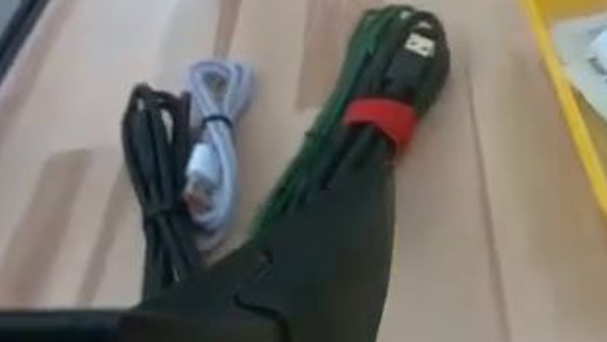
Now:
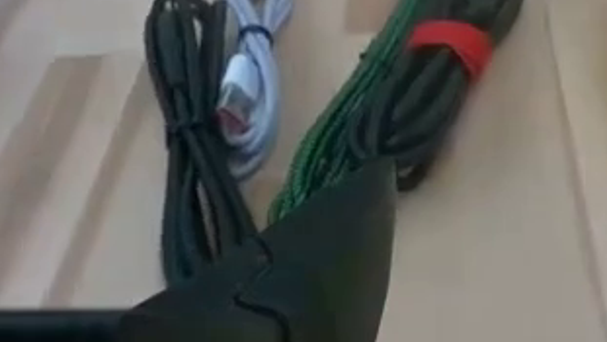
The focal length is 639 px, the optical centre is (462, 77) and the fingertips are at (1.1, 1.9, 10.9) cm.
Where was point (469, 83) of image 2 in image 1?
[394, 155]
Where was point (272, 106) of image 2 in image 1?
[230, 186]
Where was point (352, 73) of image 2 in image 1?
[298, 150]
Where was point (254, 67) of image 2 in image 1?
[215, 153]
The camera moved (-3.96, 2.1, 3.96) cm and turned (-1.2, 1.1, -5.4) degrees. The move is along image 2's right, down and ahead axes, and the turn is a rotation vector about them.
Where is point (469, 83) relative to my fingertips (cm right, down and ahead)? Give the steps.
Match in image 1: (394, 155)
Lens distortion: small
Corrected for the turn = (394, 155) rotated by (1.2, -1.1, 5.4) degrees = (375, 134)
Shift in x = 375 - 469 = -94 px
Pixels from centre = 375 - 462 = -87 px
Depth = (focal length * move right - pixels from centre * move ahead) / shift = (639 * (-3.96) - (-87) * 3.96) / (-94) = (-2530.44 - (-344.52)) / (-94) = -2185.92 / (-94) = 23.3 cm
Right of the camera = (x - centre x) * depth / focal length = (469 - 462) * 23.3 / 639 = 0.3 cm
Down from the camera = (y - centre y) * depth / focal length = (83 - 77) * 23.3 / 639 = 0.2 cm
From the fingertips = (right, down, depth) - fingertips = (0.3, 0.2, 23.3) - (1.1, 1.9, 10.9) = (-0.8, -1.7, 12.4) cm
Would closing now pinch that exact spot? no
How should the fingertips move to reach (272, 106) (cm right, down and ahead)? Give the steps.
Match in image 1: (230, 186)
Lens distortion: small
Corrected for the turn = (230, 186) rotated by (1.2, -1.1, 5.4) degrees = (208, 150)
Shift in x = 208 - 272 = -64 px
Pixels from centre = 208 - 462 = -254 px
Depth = (focal length * move right - pixels from centre * move ahead) / shift = (639 * (-3.96) - (-254) * 3.96) / (-64) = (-2530.44 - (-1005.84)) / (-64) = -1524.6 / (-64) = 23.8 cm
Right of the camera = (x - centre x) * depth / focal length = (272 - 462) * 23.8 / 639 = -7.1 cm
Down from the camera = (y - centre y) * depth / focal length = (106 - 77) * 23.8 / 639 = 1.1 cm
From the fingertips = (right, down, depth) - fingertips = (-7.1, 1.1, 23.8) - (1.1, 1.9, 10.9) = (-8.2, -0.8, 12.9) cm
Would closing now pinch that exact spot? no
